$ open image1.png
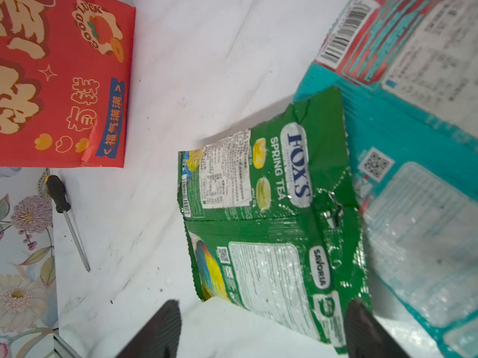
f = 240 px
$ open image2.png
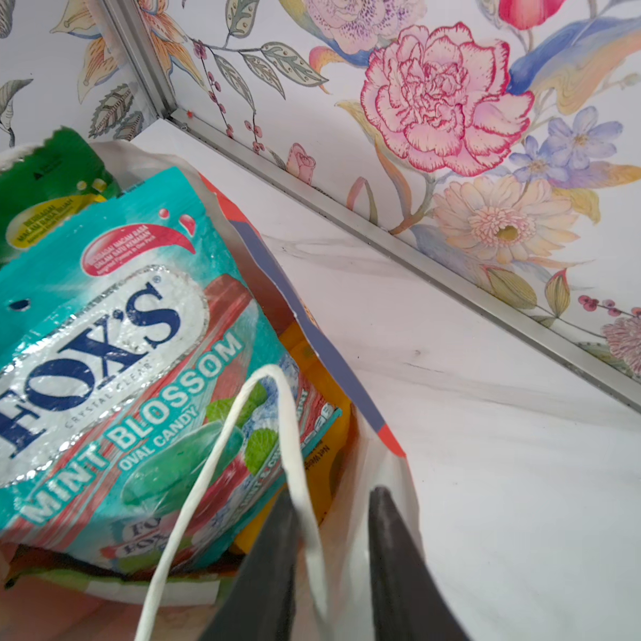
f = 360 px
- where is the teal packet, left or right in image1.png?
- right
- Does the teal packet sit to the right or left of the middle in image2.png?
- left
